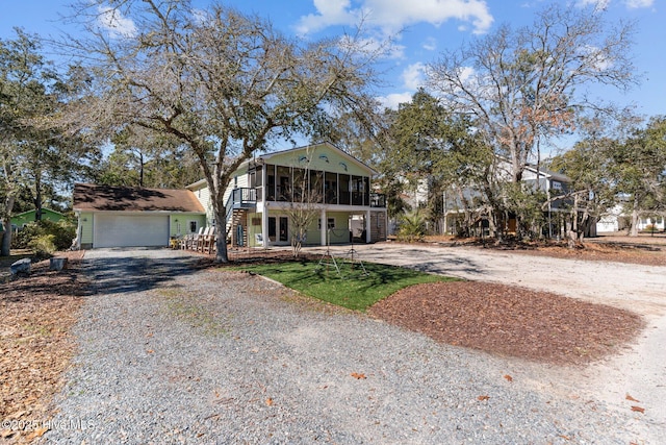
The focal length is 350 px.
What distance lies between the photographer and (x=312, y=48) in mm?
9117

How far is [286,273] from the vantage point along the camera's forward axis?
982cm

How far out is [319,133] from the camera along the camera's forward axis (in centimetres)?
1112

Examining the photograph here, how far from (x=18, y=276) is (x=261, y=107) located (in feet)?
27.2

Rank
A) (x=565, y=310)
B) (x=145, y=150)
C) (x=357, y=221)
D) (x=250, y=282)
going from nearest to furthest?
1. (x=565, y=310)
2. (x=250, y=282)
3. (x=145, y=150)
4. (x=357, y=221)

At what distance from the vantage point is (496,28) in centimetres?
1897

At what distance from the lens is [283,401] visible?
3.02 m

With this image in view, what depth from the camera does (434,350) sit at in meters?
4.31

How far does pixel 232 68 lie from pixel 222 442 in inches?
337

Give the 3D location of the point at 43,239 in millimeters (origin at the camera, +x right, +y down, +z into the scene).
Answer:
(-14655, 842, 17484)

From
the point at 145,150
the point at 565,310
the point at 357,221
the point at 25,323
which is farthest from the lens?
the point at 357,221

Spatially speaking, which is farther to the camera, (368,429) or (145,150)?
(145,150)

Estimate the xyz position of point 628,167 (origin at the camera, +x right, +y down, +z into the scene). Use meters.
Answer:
(13.13, -2.45, 15.38)

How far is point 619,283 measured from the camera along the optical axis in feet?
29.8

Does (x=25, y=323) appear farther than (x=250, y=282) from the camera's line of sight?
No

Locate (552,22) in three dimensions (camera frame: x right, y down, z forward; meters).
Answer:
(11.45, -10.45, 18.08)

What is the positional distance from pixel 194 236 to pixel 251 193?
157 inches

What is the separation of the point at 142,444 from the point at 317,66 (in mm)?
8791

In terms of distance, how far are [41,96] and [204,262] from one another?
1204cm

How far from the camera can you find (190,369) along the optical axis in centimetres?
364

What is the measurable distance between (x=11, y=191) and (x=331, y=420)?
22.3m

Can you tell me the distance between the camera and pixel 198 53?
8523 mm

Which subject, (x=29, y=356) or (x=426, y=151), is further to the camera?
(x=426, y=151)
